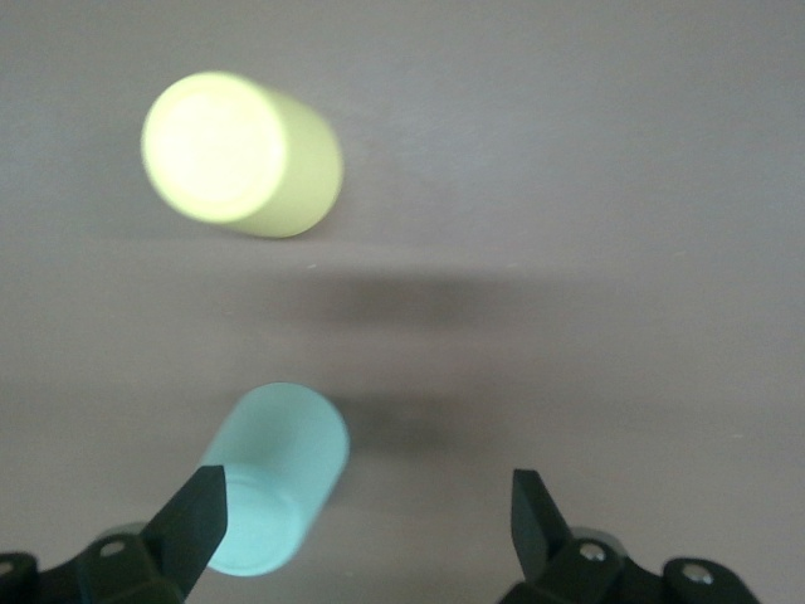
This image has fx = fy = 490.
Q: Would the yellow cup seen at x=239, y=154 be too wide to fit between fingers spread 4 inches apart? Reply YES or NO.
A: NO
Q: I need the image direction: is the yellow cup seen at x=239, y=154 up or down from the mint cup seen at x=277, y=472 in this shot?
A: up
Q: Horizontal centring check: should the yellow cup seen at x=239, y=154 move left or right, with the camera held still?
A: right
